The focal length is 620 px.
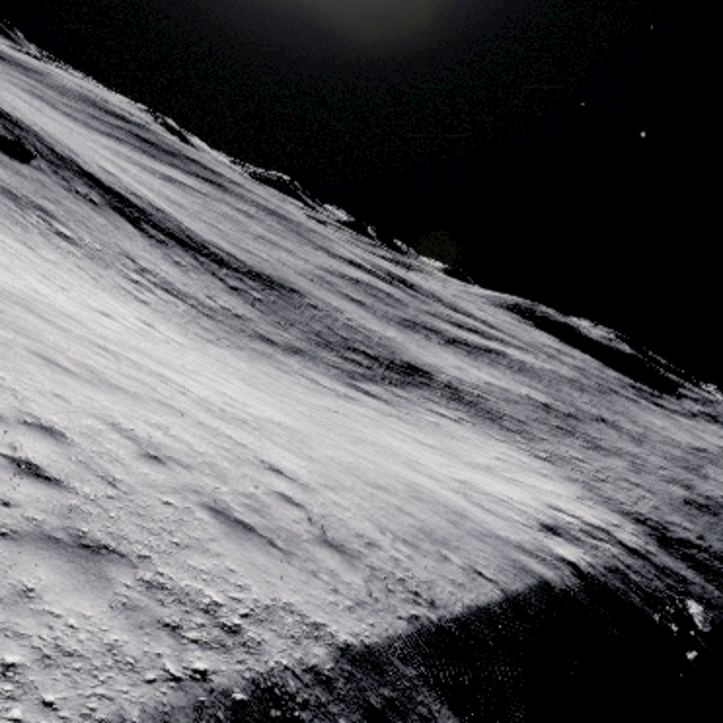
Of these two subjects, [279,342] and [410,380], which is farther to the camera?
[410,380]

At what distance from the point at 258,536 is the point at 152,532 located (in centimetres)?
167

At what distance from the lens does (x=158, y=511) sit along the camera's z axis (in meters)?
7.01

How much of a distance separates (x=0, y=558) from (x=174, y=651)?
1390mm

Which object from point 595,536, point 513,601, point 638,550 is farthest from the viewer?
point 638,550

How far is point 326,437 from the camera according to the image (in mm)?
17489

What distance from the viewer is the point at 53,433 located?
7300 mm

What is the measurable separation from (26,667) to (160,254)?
38595 millimetres

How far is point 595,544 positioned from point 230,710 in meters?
21.1

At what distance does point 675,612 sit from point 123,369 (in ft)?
62.4

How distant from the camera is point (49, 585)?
4.91 m

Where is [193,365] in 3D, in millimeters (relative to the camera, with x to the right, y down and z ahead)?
(-4621, 141, 18793)

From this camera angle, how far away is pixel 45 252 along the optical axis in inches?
1000

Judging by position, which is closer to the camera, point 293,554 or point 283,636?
point 283,636

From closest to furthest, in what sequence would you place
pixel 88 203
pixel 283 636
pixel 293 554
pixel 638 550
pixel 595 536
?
pixel 283 636
pixel 293 554
pixel 595 536
pixel 638 550
pixel 88 203

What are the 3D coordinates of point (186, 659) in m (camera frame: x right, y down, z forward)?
(-1.29, 2.26, 4.96)

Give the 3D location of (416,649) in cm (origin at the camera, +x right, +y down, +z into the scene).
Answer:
(71, 364, 779)

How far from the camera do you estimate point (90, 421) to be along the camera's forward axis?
8239 millimetres

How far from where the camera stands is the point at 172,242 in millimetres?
44853

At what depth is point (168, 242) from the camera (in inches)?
1741

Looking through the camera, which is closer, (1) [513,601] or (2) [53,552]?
(2) [53,552]

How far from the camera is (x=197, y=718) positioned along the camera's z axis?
456 cm

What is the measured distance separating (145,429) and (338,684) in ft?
15.2
